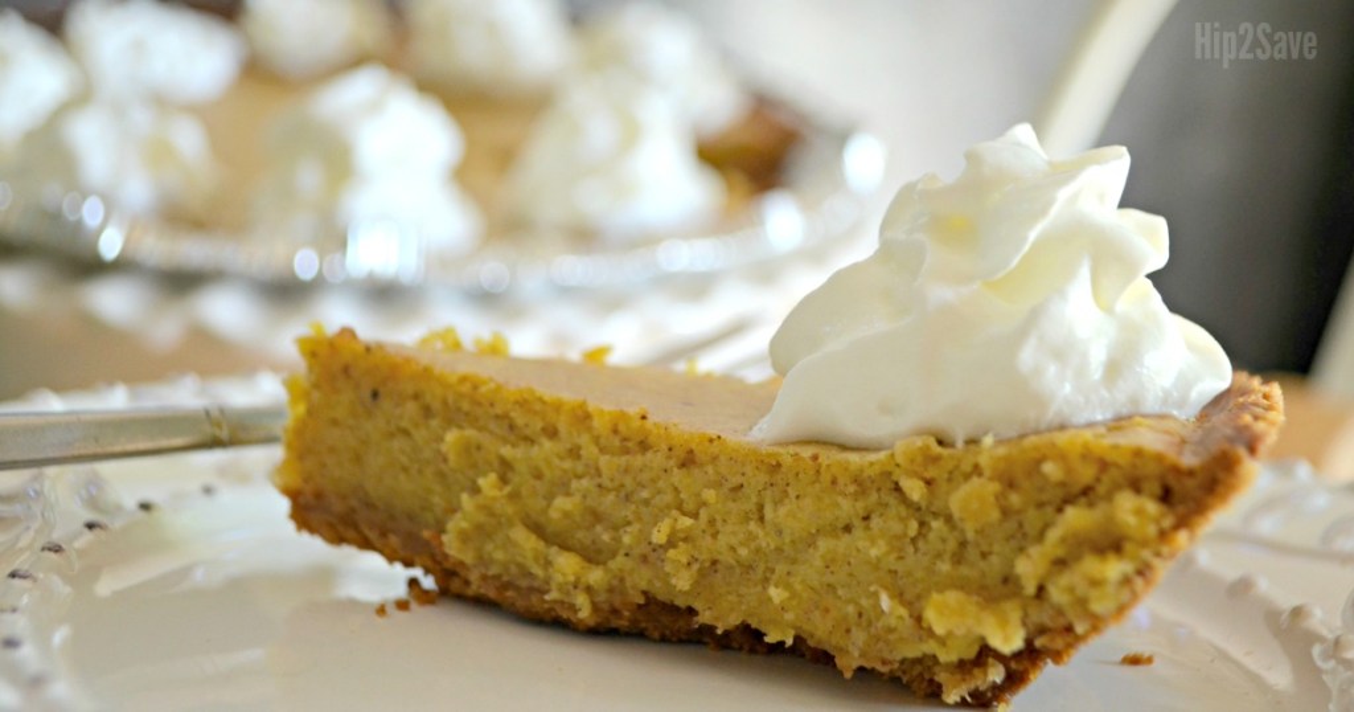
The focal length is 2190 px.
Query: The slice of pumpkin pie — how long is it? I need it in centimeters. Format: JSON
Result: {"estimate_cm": 11.0}
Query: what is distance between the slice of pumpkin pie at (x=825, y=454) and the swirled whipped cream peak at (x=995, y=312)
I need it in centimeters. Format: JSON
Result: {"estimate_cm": 2.4}
